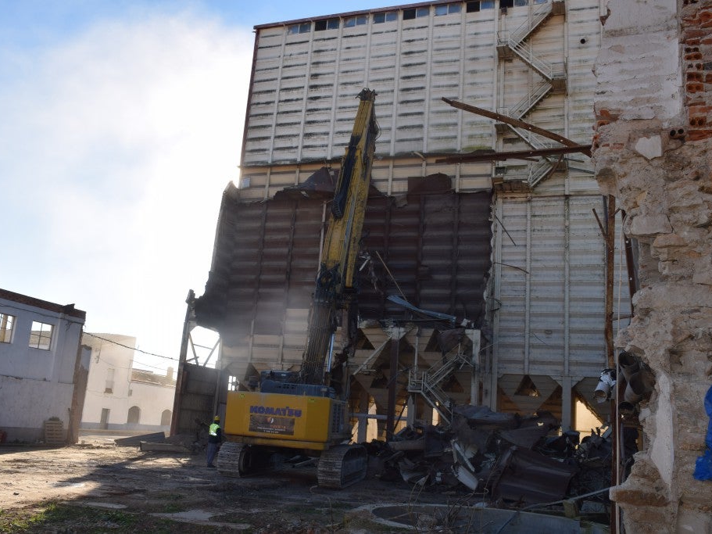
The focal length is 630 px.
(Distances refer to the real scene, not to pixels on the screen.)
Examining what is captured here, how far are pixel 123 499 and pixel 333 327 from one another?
6290mm

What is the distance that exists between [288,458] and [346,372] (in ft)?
17.5

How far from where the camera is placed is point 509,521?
8.10 metres

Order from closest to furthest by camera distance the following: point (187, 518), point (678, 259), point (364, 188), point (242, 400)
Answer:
point (678, 259) < point (187, 518) < point (242, 400) < point (364, 188)

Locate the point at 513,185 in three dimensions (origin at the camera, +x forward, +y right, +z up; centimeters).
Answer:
(2092, 523, 269)

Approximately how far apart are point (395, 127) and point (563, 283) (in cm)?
831

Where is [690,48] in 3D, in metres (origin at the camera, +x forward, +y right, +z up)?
(5.28, 2.80, 1.82)

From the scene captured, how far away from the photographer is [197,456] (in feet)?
62.3

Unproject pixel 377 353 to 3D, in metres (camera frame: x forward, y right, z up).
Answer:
(19.84, 0.69, -2.72)

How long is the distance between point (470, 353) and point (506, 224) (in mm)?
4721

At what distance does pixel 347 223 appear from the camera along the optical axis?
15.7 meters

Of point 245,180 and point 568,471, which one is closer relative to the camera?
point 568,471

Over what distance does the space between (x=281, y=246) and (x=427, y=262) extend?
555 cm

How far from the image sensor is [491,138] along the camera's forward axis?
22157 mm

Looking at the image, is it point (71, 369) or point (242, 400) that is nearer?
point (242, 400)

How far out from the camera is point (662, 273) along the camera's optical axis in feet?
16.5

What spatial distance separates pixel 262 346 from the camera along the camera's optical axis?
22.5m

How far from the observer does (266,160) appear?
81.6ft

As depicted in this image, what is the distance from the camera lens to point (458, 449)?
12.8m

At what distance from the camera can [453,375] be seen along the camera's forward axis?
65.7ft

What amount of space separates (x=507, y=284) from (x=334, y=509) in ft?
41.8

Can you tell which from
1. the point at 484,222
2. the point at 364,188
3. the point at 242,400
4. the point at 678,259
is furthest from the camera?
the point at 484,222
